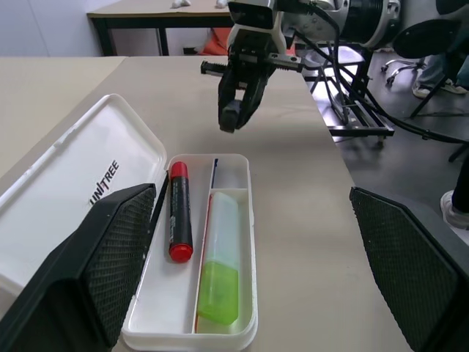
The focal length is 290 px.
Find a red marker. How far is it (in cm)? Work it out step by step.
Position in the image: (181, 249)
Endpoints: (170, 212), (190, 212)
Apparent span = 190 − 170 = 20 px
True span ≈ 1.6 cm
Distance = focal length × true span / apparent span = 290 × 1.6 / 20 = 23.2 cm
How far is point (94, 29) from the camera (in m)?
1.084
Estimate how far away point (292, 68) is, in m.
0.311
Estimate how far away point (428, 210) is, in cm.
7.3
